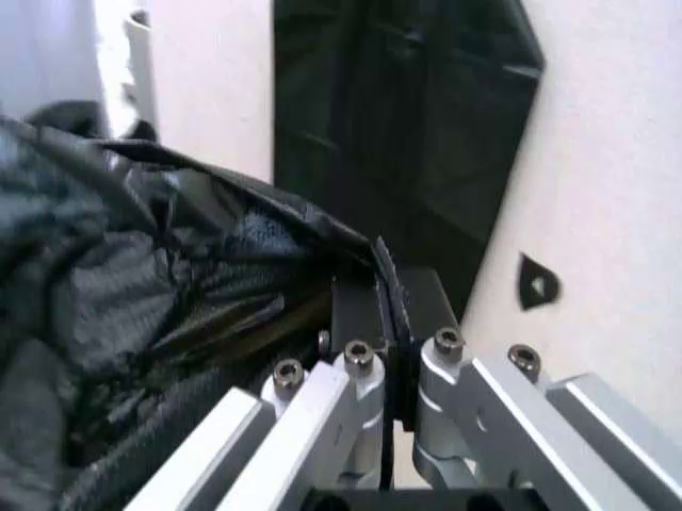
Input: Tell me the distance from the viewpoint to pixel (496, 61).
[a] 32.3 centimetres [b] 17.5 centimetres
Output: a
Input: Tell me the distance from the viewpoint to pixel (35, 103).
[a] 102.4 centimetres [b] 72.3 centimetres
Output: a
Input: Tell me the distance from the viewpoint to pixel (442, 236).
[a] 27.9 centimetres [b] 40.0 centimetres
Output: b
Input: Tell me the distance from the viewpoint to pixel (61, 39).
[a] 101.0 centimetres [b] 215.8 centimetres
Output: a
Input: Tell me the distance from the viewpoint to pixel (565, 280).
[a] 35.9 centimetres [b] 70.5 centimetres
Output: a
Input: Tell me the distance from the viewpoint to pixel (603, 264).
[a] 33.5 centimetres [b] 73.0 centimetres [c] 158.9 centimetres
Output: a
